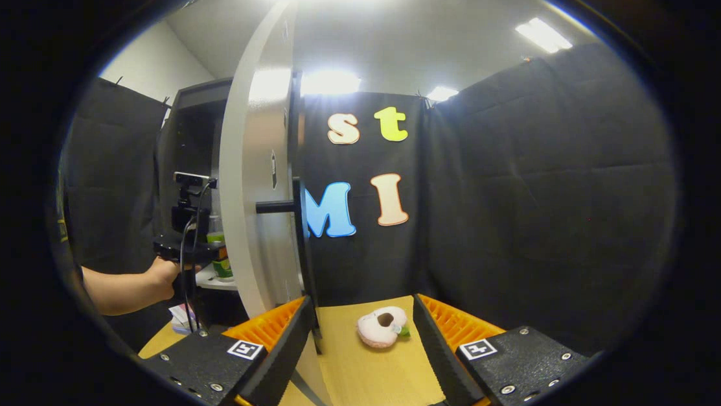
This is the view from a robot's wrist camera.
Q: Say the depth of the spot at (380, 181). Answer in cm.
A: 110.5
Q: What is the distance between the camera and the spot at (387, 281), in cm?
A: 101.2
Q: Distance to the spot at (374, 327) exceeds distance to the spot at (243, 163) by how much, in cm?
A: 41.6
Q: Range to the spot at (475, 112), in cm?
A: 85.9
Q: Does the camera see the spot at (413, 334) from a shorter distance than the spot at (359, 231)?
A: Yes.
